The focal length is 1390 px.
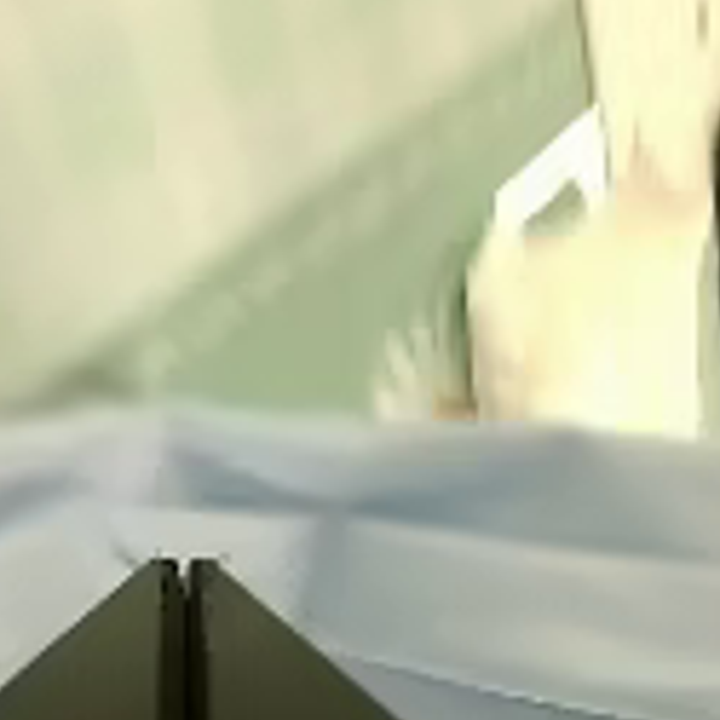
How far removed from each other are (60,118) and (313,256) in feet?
0.44

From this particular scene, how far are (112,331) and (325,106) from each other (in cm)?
12.8

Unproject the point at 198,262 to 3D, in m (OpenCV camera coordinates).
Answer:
(-0.053, -0.032, 0.456)

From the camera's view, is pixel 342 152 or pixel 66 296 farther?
pixel 342 152

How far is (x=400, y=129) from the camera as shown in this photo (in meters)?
0.54

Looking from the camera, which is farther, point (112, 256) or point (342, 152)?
point (342, 152)

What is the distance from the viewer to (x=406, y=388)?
0.57 meters

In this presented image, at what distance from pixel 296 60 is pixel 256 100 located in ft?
0.08

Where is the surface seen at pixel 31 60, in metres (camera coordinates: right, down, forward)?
(-0.092, -0.085, 0.386)

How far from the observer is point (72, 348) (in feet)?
1.35

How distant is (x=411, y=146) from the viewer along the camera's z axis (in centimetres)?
54.8

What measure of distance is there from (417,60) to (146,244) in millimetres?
150

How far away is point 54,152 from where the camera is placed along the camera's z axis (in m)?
0.40

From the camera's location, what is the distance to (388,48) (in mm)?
516

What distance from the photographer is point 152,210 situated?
435 millimetres

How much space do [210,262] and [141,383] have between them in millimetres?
50

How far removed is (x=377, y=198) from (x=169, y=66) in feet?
0.41

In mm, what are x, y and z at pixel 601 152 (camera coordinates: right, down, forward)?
(101, -87, 597)

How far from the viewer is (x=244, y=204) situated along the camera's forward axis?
0.47 meters

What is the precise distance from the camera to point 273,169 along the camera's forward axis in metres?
0.48
